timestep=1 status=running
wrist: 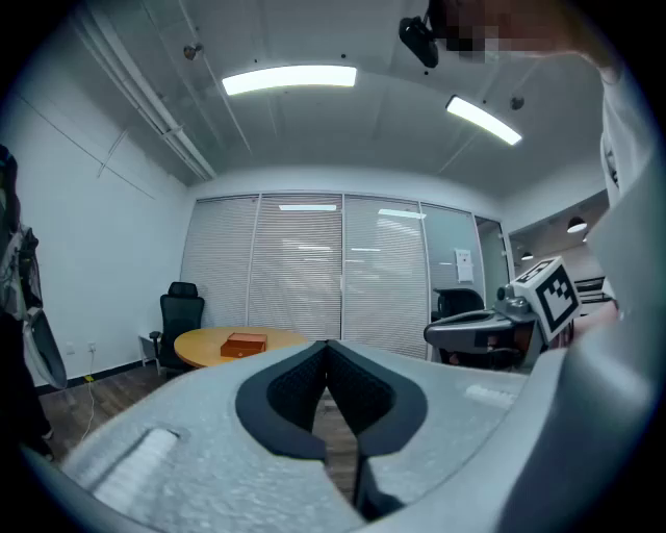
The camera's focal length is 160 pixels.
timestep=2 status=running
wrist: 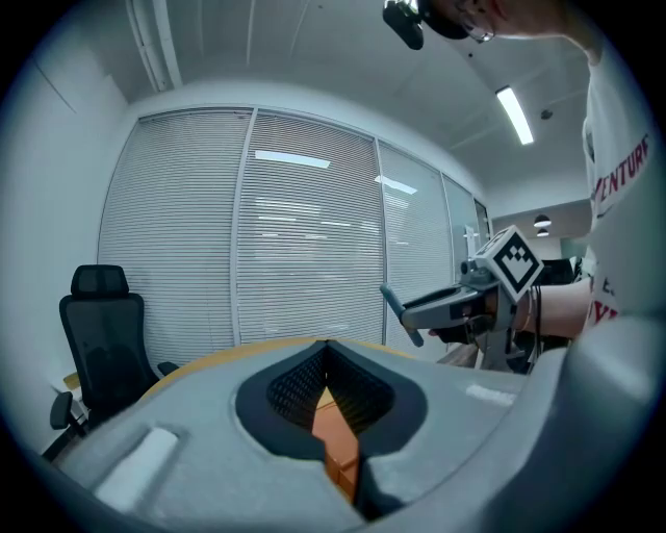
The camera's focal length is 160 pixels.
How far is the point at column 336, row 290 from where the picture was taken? 1.07 m
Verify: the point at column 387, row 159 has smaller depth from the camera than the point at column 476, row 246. yep
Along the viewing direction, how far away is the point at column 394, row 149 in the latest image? 1.37 m
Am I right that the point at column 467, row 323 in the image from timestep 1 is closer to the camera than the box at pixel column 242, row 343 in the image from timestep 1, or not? yep
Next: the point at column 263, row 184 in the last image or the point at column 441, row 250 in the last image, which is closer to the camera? the point at column 263, row 184 in the last image
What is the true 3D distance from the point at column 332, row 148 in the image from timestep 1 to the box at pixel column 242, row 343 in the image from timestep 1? 2.65 m
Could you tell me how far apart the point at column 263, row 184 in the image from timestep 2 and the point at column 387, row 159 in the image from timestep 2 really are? 1.19 m
